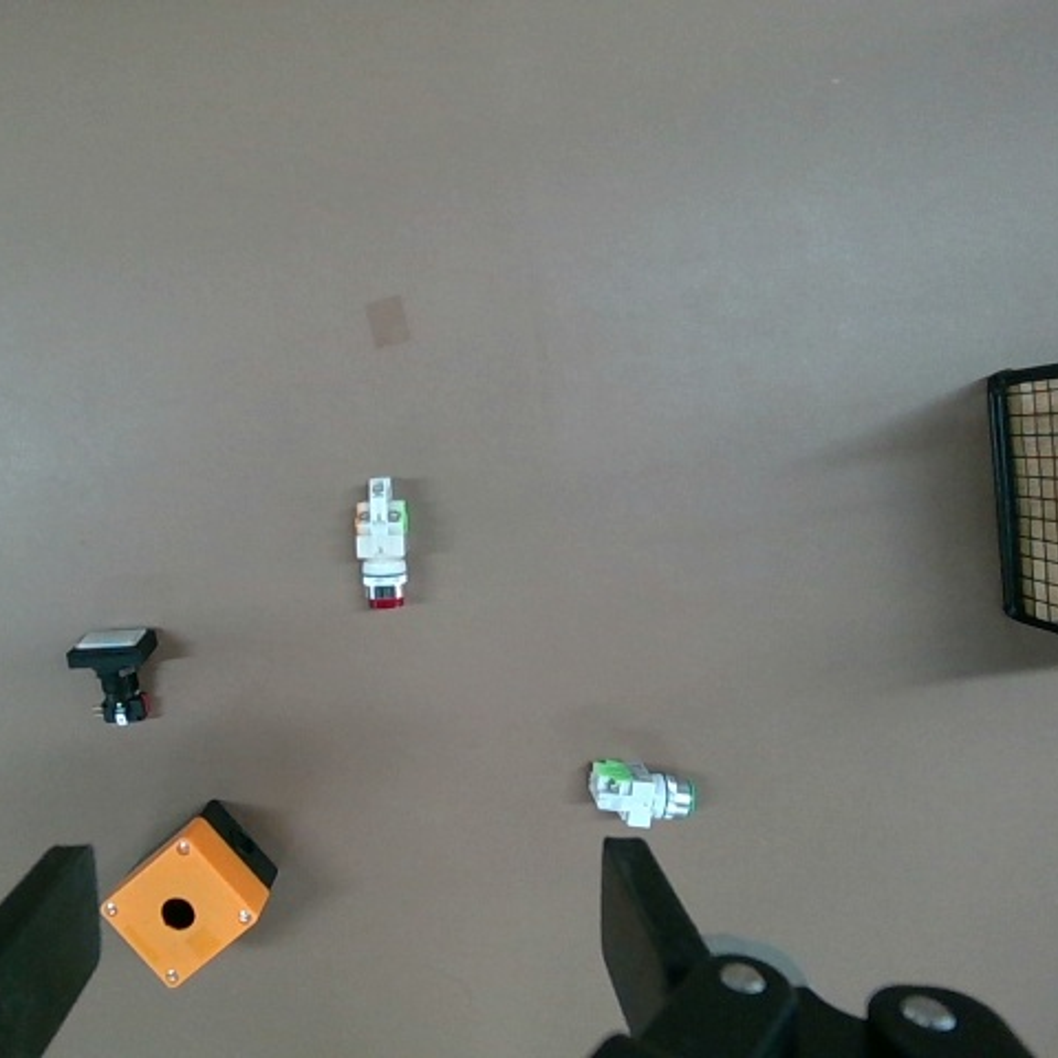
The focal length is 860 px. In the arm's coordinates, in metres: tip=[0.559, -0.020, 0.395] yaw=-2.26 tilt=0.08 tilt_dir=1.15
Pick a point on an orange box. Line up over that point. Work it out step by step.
Orange box: at (192, 898)
Spot straight below the gripper: (438, 566)
Gap right in the image ≈ -0.153 m
Gap up in the image ≈ -0.198 m
Image right, in the arm's axes = (cos(yaw), sin(yaw)) = (cos(-2.26), sin(-2.26)) = (-0.636, -0.772)
Image up, in the arm's axes = (-sin(yaw), cos(yaw)) = (0.772, -0.636)
Move = gap right * image right + gap up * image up = -0.153 * (-0.636, -0.772) + (-0.198) * (0.772, -0.636) = (-0.056, 0.244) m
Goal = tip + move = (0.559, -0.020) + (-0.056, 0.244) = (0.503, 0.224) m
Distance to move = sqrt((-0.056)^2 + 0.244^2) = 0.250 m
Lined up already (within 0.02 m)? 0.250 >= 0.02, so no
